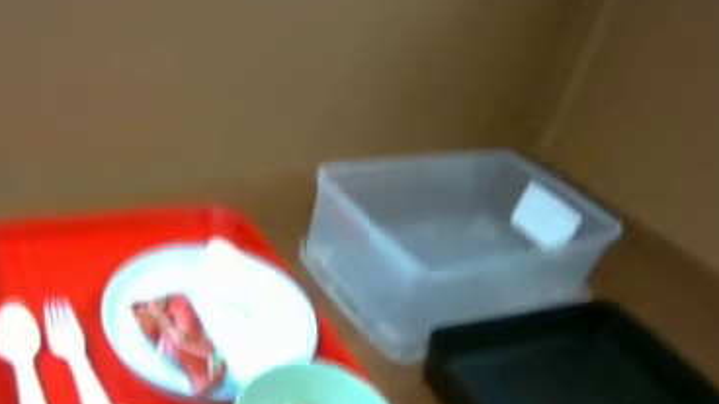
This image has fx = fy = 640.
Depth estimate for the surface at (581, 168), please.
41.1 inches, roughly.
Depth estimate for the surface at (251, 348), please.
21.0 inches, roughly.
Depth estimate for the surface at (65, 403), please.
17.0 inches, roughly.
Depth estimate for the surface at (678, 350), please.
28.7 inches, roughly.
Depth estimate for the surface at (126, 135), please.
25.8 inches, roughly.
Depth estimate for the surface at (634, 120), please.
38.1 inches, roughly.
